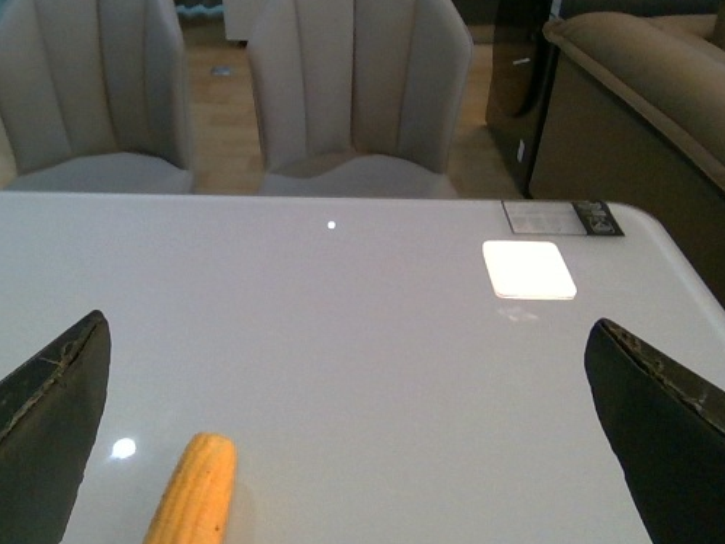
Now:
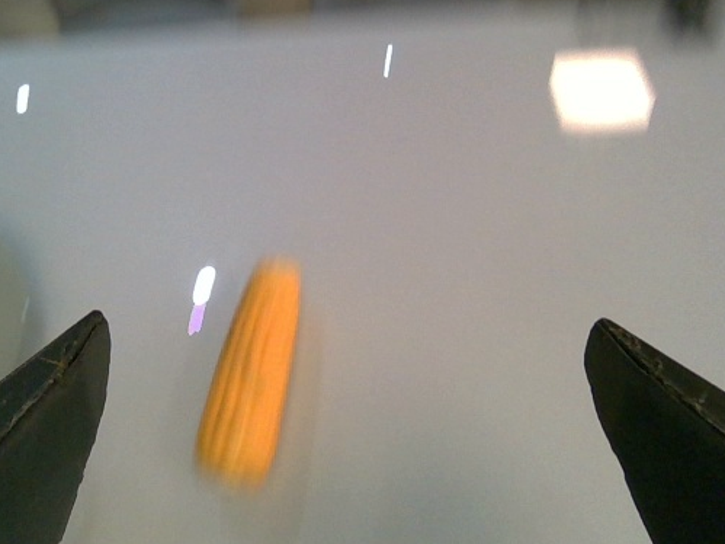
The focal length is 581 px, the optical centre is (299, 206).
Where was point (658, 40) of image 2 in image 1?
[573, 233]
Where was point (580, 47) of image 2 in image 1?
[507, 231]
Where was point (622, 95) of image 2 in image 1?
[547, 276]
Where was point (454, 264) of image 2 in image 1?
[392, 436]
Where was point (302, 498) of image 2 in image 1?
out of view
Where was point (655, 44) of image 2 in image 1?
[571, 236]
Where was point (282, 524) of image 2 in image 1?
out of view
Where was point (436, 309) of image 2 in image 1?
[374, 484]
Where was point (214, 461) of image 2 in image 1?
out of view
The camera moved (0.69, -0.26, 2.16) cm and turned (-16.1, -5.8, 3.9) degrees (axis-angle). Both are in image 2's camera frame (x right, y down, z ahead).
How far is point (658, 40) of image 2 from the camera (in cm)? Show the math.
Match in image 1: (573, 233)
Lens distortion: small
With the camera's turn undone = (573, 233) rotated by (16.1, 5.8, -3.9) degrees = (655, 41)
Shift in x = 655 - 658 = -3 px, too small to triangulate
Depth by eye: about 62.8 cm
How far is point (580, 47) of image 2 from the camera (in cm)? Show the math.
Match in image 1: (507, 231)
Lens distortion: small
With the camera's turn undone = (507, 231) rotated by (16.1, 5.8, -3.9) degrees = (580, 45)
Shift in y = 45 - 47 = -2 px, too small to triangulate
Depth by eye: about 63.7 cm
